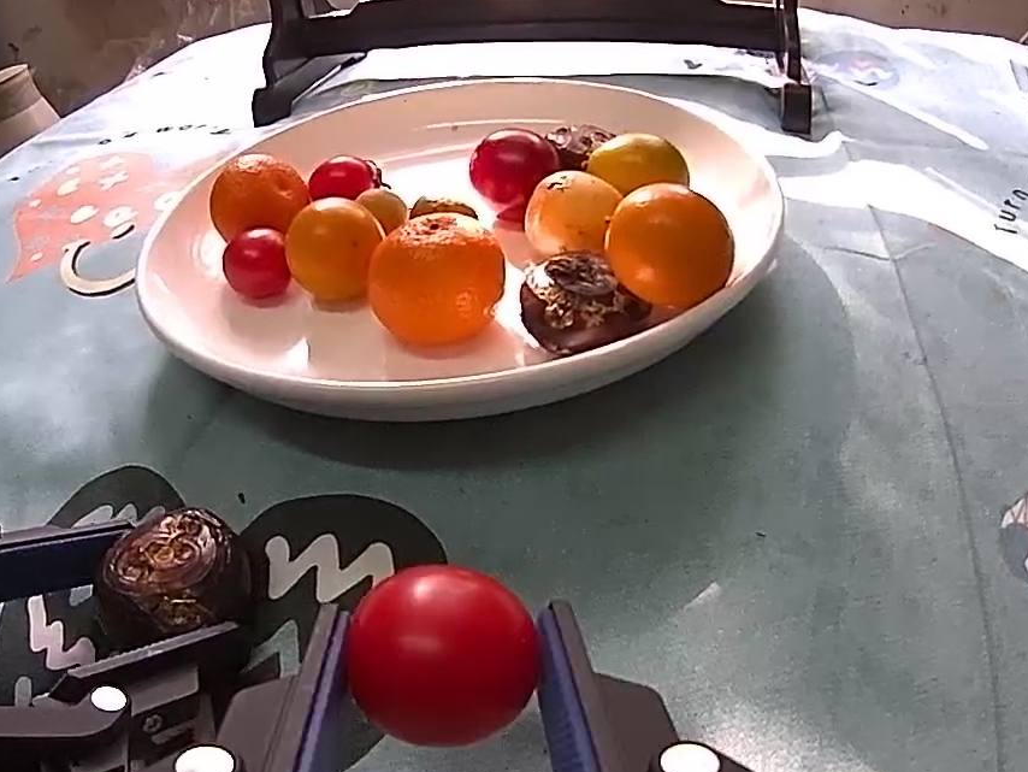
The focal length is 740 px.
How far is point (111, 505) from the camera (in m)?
0.228
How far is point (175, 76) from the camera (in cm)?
59.1
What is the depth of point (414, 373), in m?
0.240
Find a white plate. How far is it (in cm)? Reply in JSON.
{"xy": [291, 351], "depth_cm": 25.9}
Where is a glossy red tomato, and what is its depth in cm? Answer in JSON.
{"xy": [439, 654], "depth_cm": 10.5}
